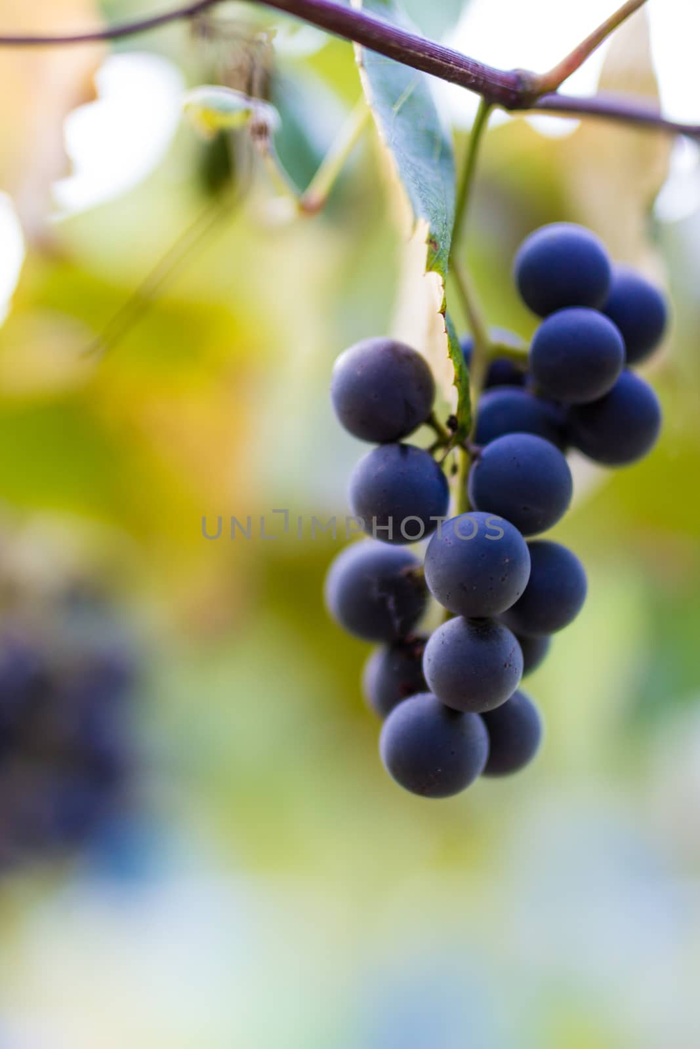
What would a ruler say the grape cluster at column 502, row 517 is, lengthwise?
8.3 cm

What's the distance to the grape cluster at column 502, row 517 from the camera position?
17.2 cm

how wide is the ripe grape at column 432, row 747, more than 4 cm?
no

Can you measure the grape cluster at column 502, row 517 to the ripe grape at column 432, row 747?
3.3 cm

